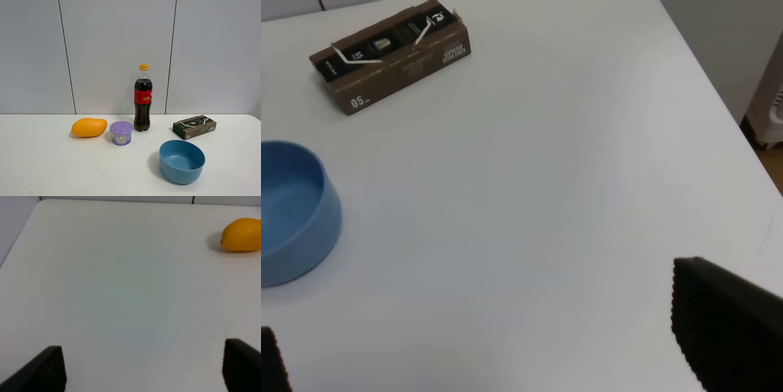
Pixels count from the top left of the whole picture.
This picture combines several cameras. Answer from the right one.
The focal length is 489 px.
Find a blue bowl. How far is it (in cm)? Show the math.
Pixel: (290, 208)
Endpoints: (301, 145), (301, 276)
Apparent size = 276 - 145 = 131 px
Real size ~ 10.2 cm
Distance from the camera = focal length * real size / apparent size = 489 * 10.2 / 131 = 38.1 cm
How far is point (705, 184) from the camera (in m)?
0.413
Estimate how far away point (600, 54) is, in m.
0.528
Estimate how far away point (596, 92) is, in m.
0.493
